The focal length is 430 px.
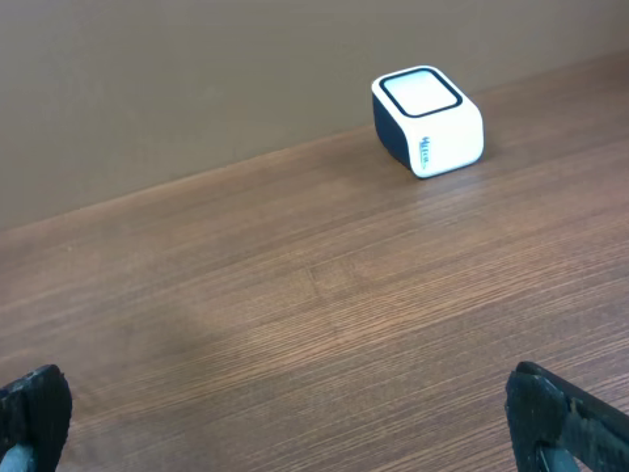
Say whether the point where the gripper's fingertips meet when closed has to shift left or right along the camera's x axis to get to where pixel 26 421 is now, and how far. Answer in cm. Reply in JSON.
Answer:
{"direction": "left", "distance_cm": 4.7}

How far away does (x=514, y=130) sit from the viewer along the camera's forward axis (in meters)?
0.54

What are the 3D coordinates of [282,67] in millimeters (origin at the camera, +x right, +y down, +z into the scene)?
(-43, -222, 559)

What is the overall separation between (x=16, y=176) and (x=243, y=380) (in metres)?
0.45

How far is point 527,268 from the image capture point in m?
0.34

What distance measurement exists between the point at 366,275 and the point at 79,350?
25.0cm

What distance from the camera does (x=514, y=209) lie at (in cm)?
40.7

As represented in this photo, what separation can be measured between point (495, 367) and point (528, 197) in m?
0.21

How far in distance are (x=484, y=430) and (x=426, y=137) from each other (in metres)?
0.30

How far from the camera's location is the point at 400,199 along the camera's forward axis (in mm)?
453

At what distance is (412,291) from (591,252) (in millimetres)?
144

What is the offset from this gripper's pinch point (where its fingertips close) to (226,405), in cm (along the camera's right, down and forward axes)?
(-5.3, 8.0, 18.7)

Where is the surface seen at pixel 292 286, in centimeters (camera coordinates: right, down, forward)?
(-1.9, 4.4, 36.9)

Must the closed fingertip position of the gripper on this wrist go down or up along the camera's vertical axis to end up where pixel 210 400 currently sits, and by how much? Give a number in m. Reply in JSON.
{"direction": "down", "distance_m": 0.078}

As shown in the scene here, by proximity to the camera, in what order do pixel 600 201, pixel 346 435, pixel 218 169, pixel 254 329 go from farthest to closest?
pixel 218 169, pixel 600 201, pixel 254 329, pixel 346 435

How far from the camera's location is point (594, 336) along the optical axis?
0.923 ft

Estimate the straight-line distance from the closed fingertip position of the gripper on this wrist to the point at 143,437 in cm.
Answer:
22.8

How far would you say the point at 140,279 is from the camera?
16.27 inches

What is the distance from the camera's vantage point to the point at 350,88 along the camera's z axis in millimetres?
602

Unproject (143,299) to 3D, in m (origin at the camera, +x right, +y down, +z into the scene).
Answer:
(-0.160, 0.059, 0.387)

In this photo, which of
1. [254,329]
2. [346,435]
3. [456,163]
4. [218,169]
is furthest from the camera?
[218,169]

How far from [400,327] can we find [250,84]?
391mm

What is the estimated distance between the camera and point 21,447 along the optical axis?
0.248 ft

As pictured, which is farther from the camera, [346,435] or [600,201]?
[600,201]

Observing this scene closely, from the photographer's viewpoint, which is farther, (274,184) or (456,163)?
(274,184)

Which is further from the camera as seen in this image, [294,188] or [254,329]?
[294,188]

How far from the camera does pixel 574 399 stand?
0.256ft
